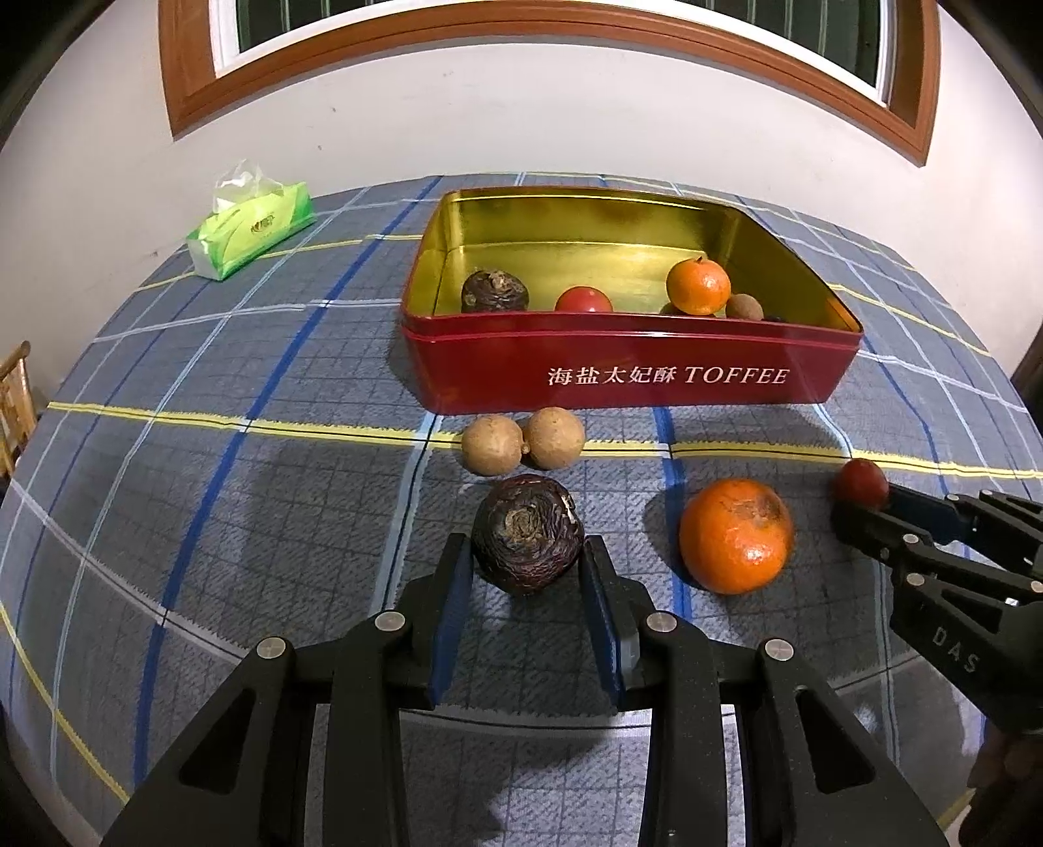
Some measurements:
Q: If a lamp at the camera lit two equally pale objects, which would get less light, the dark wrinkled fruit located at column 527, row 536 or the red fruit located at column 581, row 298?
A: The red fruit
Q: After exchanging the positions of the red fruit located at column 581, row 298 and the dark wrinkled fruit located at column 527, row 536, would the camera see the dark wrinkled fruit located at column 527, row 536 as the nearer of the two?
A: No
